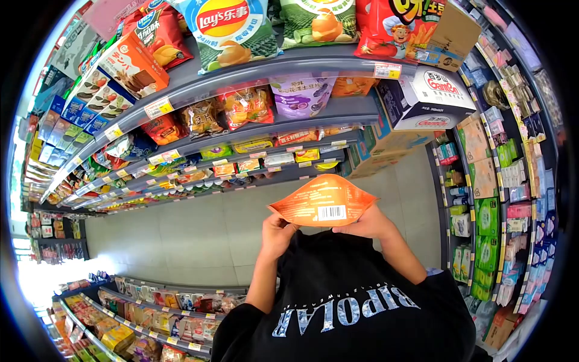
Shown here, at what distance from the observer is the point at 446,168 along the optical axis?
50.64 inches

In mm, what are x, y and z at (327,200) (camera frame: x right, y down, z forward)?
(55, 19, 261)

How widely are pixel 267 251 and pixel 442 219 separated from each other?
1818 mm

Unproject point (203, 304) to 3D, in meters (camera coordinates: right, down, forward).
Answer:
(-0.687, 0.948, 1.163)

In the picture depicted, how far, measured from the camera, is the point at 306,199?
0.908 feet

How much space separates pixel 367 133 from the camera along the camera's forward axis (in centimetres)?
73.9

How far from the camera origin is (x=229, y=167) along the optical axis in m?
1.010

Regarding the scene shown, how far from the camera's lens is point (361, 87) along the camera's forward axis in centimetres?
50.3

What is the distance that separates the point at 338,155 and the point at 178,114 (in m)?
0.859

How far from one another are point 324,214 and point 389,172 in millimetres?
1309

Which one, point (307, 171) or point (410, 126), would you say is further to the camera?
point (307, 171)

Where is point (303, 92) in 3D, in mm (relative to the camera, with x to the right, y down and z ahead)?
(38, -238, 423)

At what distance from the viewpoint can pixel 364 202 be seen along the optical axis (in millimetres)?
279

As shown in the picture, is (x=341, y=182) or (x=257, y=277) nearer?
(x=341, y=182)

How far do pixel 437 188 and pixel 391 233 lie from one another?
160.2cm

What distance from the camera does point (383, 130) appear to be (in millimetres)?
608

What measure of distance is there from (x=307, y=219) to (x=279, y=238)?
6.52 inches

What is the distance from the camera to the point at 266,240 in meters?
0.406

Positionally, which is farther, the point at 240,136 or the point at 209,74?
the point at 240,136

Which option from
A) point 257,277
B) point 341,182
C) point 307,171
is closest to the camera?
point 341,182

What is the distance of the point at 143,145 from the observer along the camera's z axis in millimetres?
476

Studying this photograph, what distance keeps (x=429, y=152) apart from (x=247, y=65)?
182.7cm

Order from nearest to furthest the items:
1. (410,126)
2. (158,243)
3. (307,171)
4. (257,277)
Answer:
1. (257,277)
2. (410,126)
3. (307,171)
4. (158,243)
